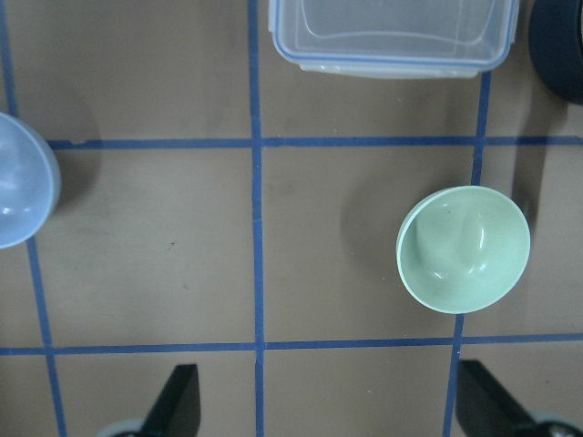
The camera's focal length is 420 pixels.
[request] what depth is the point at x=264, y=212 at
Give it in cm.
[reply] ~46.0 centimeters
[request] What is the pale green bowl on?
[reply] The pale green bowl is on a brownish-grey surface marked with blue lines.
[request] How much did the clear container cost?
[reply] Can't tell from the photo
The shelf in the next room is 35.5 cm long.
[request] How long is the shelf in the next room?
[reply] The shelf in the next room is 35.5 cm long.
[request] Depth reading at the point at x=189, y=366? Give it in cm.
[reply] ~14.2 centimeters
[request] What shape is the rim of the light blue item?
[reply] Round
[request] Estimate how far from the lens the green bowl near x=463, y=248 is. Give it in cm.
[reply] ~47.4 centimeters
